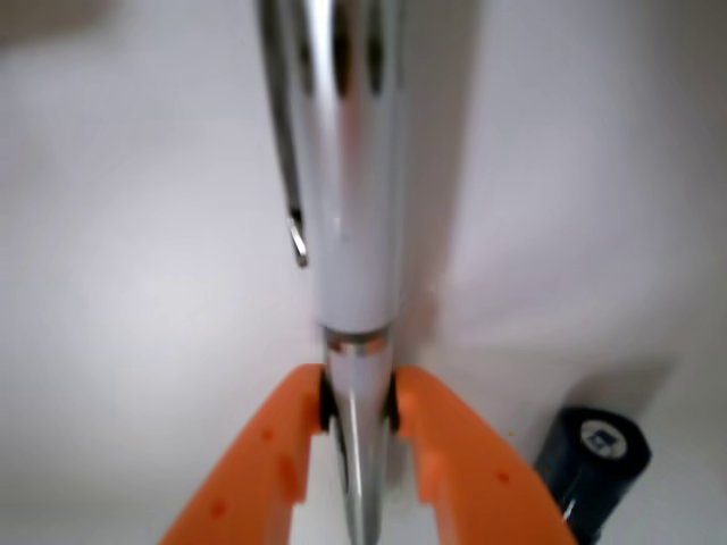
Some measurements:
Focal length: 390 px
depth to the surface at (310, 495): 11 centimetres
the surface at (426, 354) z distance from camera: 8 centimetres
nearer the camera, the surface at (186, 439) or the surface at (485, 268): the surface at (485, 268)
distance from camera to the surface at (3, 313): 7 centimetres
the surface at (85, 362) depth estimate: 7 centimetres
Euclidean distance the surface at (85, 362) to the surface at (310, 495): 7 centimetres
the surface at (481, 244) camera distance: 6 centimetres
